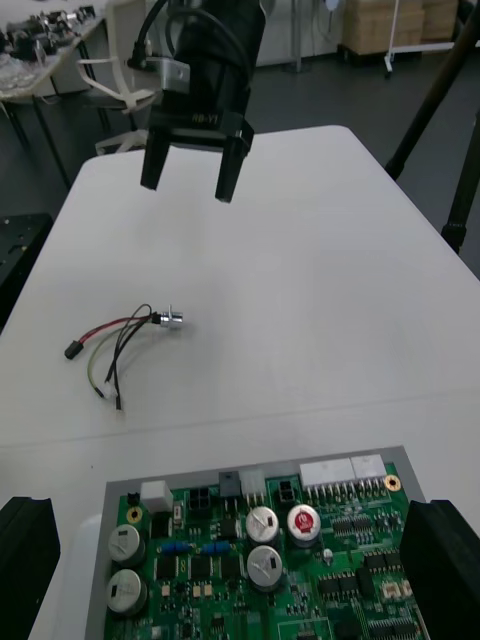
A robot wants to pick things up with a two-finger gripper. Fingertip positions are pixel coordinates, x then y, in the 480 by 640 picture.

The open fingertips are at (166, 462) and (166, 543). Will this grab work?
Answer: Yes

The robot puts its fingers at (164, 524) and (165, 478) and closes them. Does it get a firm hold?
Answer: Yes

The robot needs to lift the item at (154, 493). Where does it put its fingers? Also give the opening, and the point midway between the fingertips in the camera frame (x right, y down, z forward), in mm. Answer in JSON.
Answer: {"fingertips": [[159, 529], [162, 475]], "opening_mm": 32, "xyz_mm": [-44, 108, 234]}

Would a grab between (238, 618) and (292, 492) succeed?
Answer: No

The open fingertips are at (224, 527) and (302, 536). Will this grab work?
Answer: No

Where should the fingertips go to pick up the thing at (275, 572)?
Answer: [[260, 481], [269, 639]]

